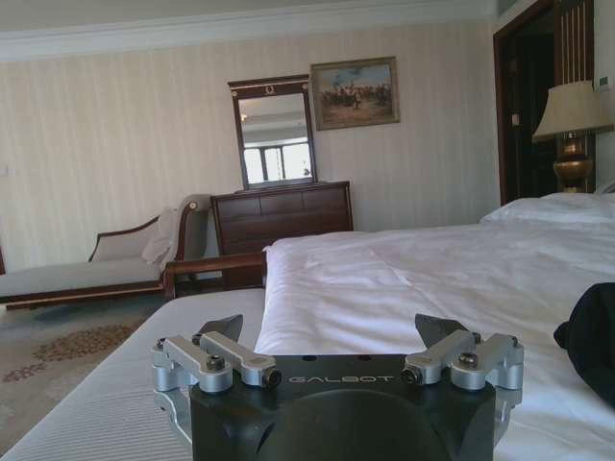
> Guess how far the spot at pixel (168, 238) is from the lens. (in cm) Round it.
About 305 centimeters from the camera.
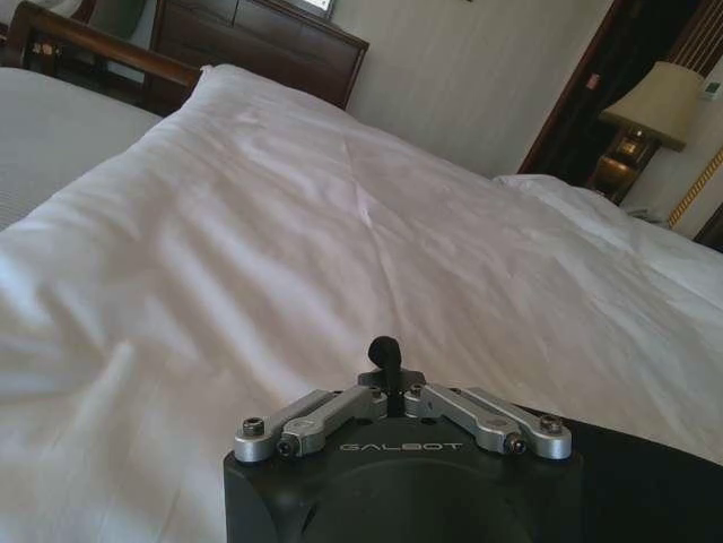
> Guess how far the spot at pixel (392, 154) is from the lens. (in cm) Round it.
About 102 centimeters from the camera.
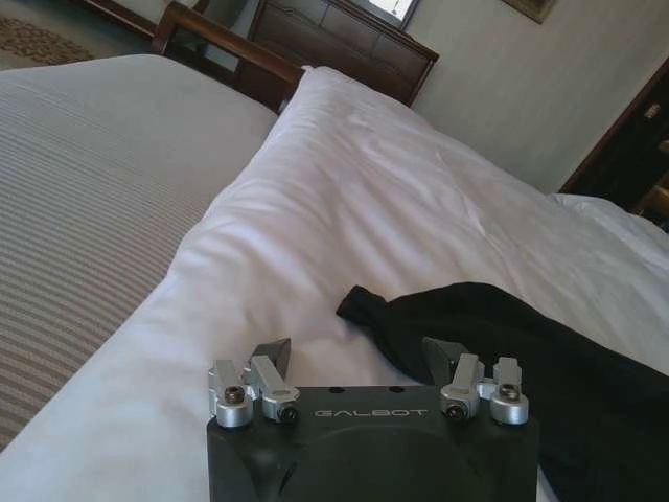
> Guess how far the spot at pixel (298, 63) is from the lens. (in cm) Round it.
About 269 centimeters from the camera.
